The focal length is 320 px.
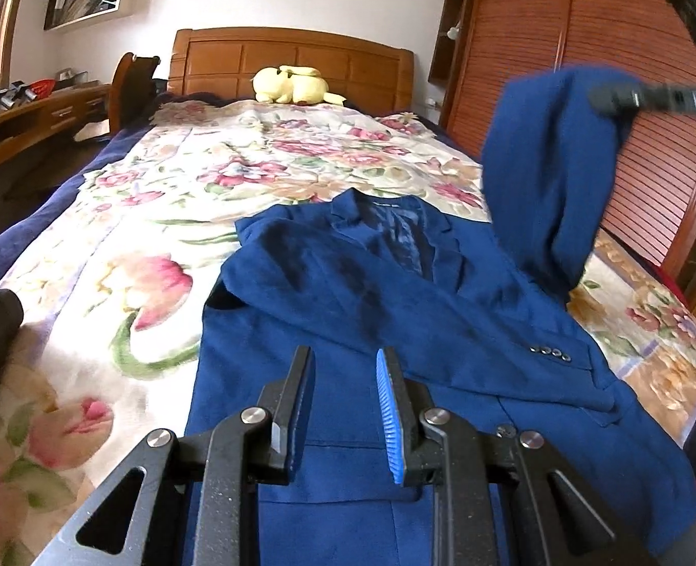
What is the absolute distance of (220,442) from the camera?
0.06 meters

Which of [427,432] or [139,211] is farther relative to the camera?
[139,211]

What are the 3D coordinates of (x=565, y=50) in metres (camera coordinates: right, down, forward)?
(0.800, -0.849, 0.708)

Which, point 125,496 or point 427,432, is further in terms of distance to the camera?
point 427,432

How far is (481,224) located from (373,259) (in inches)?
10.67

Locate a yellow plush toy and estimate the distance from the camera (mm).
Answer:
(293, 85), 1285 mm

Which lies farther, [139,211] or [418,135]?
[418,135]

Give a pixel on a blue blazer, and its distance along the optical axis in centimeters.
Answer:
(406, 345), 28.2 centimeters

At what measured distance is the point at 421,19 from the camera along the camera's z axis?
143.8 centimetres

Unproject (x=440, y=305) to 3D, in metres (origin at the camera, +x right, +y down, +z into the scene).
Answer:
(0.107, 0.026, 0.353)

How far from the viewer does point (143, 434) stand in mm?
177

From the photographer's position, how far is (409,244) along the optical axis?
1.513 ft

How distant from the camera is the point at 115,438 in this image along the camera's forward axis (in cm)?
16.6

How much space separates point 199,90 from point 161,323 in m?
1.61

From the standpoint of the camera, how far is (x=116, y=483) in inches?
1.84

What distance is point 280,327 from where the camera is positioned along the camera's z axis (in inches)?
10.97

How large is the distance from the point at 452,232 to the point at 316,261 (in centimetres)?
29.6

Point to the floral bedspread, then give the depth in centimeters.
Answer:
(160, 243), 37.3 centimeters

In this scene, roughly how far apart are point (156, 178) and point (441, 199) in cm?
64.7

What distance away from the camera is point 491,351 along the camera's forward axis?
29.4cm
